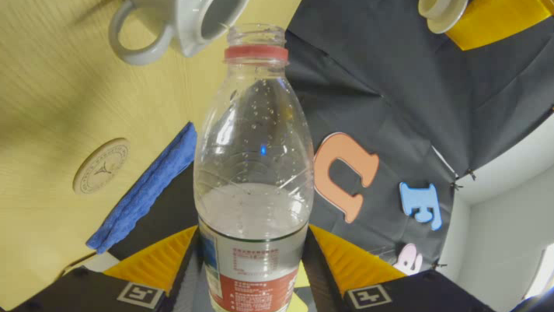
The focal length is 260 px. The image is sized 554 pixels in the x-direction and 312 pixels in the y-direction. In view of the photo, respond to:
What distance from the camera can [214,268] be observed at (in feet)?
0.399

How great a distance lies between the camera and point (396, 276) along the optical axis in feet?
0.294

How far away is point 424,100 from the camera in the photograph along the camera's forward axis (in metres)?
0.891

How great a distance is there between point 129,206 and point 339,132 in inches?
25.83

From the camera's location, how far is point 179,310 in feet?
0.252

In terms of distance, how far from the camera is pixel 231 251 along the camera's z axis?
113 mm

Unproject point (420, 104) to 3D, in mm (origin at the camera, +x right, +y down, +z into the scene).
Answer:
(587, -221, 900)

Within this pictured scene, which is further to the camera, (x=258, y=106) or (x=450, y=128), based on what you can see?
(x=450, y=128)

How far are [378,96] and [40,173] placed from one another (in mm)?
942

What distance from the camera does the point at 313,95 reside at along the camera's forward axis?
807 millimetres

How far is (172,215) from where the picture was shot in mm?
655

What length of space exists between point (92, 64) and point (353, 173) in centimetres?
79.3

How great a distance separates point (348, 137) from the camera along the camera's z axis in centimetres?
81.3

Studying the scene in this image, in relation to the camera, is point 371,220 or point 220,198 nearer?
point 220,198

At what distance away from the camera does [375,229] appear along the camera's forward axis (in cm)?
84.3

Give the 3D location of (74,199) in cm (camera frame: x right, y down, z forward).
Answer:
(-25.1, 6.9, 24.3)

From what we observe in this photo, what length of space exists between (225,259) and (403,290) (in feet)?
0.274

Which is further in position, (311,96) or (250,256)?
(311,96)

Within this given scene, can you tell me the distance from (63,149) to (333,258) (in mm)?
245

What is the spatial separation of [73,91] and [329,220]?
78.1 centimetres

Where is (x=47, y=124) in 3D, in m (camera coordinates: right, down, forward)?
(-0.183, -0.024, 0.142)
